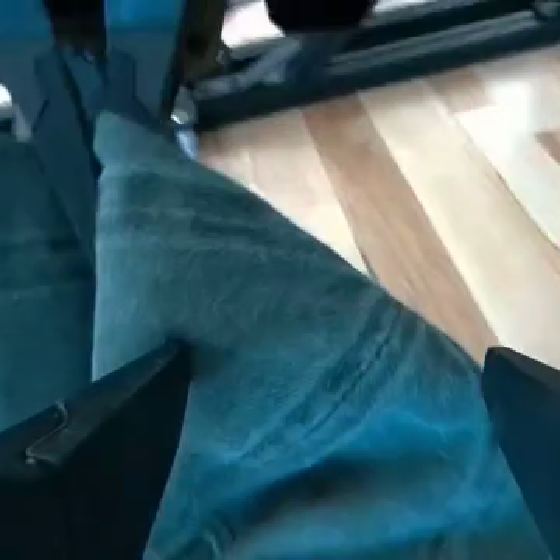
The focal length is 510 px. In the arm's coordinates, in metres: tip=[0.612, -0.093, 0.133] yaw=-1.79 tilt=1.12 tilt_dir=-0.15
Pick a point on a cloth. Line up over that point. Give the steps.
Cloth: at (346, 450)
Where the gripper would land: (351, 394)
Gap right in the picture ≈ -0.003 m
Gap up in the picture ≈ -0.006 m
Picture right, in the arm's axes = (cos(yaw), sin(yaw)) = (cos(-1.79), sin(-1.79)) = (-0.217, -0.976)
Picture up, in the arm's axes = (-sin(yaw), cos(yaw)) = (0.976, -0.217)
Move = gap right × picture right + gap up × picture up = -0.003 × (-0.217, -0.976) + (-0.006) × (0.976, -0.217) = (-0.005, 0.004) m
Target = tip + move = (0.612, -0.093) + (-0.005, 0.004) = (0.607, -0.089) m
Length of the move = √((-0.005)² + 0.004²) = 0.006 m
Lined up before moving (within 0.02 m)? 0.006 < 0.02, so yes
